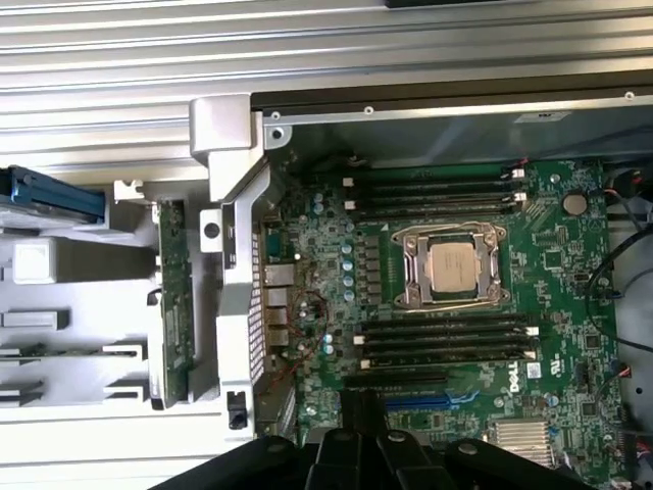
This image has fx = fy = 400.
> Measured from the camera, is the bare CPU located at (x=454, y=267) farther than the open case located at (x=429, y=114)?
Yes
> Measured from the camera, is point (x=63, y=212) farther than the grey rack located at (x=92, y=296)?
No
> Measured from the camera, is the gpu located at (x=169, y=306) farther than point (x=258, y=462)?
Yes
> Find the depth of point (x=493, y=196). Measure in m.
Maybe 0.356 m.
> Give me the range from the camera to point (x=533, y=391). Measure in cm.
35.0 cm.
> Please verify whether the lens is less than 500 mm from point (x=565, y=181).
Yes
